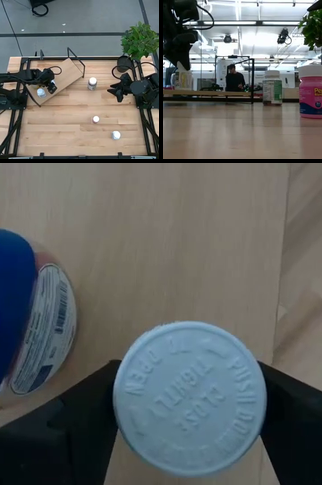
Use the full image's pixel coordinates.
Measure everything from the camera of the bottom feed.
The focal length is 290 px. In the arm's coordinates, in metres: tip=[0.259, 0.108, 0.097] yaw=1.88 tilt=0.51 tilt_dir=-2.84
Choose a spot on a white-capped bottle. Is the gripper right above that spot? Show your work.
White-capped bottle: pixel (189, 397)
Spot straight below the gripper: (189, 376)
Gap right in the image: about -0.002 m
Gap up in the image: about -0.006 m
Image right, in the arm's axes = (cos(yaw), sin(yaw)) = (cos(1.88), sin(1.88)) = (-0.304, 0.953)
Image up, in the arm's axes = (-sin(yaw), cos(yaw)) = (-0.953, -0.304)
Move = gap right * image right + gap up * image up = -0.002 * (-0.304, 0.953) + (-0.006) * (-0.953, -0.304) = (0.006, 0.000) m
Goal = tip + move = (0.259, 0.108) + (0.006, 0.000) = (0.265, 0.108) m
Distance to move = sqrt(0.006^2 + 0.000^2) = 0.006 m
Lined up (within 0.02 m)? 0.006 < 0.02, so yes
